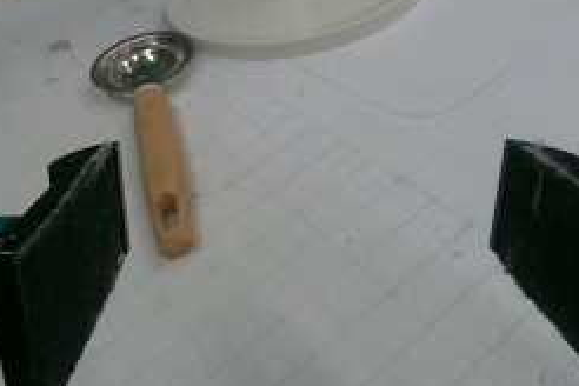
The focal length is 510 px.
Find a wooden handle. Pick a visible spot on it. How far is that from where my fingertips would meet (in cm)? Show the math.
Where the fingertips would meet: pixel (297, 181), depth ≈ 11.2 cm
Wooden handle: pixel (158, 142), depth ≈ 26.9 cm
Forward = object depth − fingertip depth = 26.9 − 11.2 = 15.7 cm
Right of the fingertips ≈ -6.0 cm
Down from the fingertips ≈ -1.1 cm
Straight-line distance = √(forward² + right² + down²) = √(15.7² + (-6.0)² + (-1.1)²) = 16.8 cm
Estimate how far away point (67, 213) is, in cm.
7.5
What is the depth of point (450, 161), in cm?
24.3
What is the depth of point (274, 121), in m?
0.292
